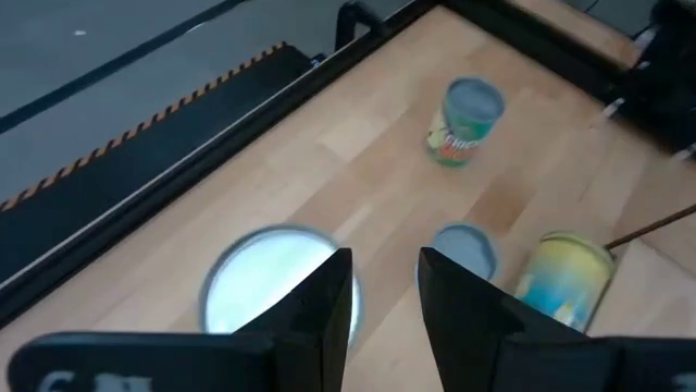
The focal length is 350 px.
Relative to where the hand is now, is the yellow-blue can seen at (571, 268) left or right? right
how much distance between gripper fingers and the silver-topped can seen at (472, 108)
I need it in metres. 0.313 m
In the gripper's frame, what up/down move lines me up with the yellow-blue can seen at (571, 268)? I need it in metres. 0.111 m down
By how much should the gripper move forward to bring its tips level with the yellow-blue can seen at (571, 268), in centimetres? 18.0 cm
